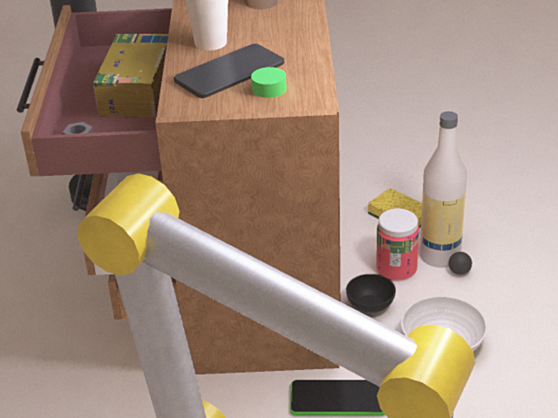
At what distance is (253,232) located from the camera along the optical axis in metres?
1.561

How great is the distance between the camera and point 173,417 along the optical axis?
4.505 feet

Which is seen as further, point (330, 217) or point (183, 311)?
point (183, 311)

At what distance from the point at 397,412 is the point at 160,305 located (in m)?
0.315

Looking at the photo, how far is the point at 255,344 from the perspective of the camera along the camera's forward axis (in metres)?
1.694

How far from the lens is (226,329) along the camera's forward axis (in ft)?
5.491

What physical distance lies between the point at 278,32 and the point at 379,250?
45.6 cm

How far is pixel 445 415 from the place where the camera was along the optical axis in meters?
1.134

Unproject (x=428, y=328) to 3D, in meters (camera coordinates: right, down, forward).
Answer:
(0.169, 0.136, 1.191)

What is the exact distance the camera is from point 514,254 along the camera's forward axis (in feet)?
6.393

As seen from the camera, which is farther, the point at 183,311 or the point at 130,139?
the point at 183,311

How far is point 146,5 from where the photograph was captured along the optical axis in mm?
2885

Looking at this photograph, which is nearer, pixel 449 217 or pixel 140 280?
pixel 140 280

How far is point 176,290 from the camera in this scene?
1.654m

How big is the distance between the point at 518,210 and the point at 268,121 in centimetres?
78.8

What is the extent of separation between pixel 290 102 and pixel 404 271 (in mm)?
527

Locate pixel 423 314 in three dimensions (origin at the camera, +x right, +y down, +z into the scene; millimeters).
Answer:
(246, 181, 1797)
